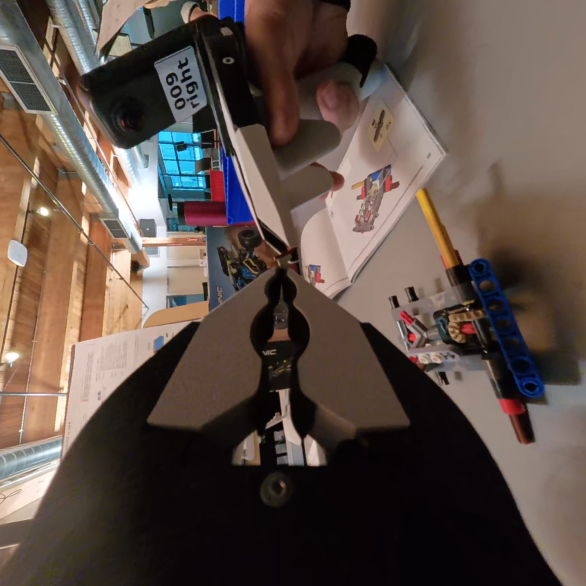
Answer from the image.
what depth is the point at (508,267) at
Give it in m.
It's 0.128m away.
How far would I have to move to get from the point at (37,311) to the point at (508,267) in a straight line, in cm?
Estimated: 521.7cm.
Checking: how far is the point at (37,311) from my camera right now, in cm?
Depth: 373.2cm.
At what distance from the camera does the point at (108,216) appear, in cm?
The camera is 480.8cm from the point at (108,216).
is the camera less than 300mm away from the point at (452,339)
yes
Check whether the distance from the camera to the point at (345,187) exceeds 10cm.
yes
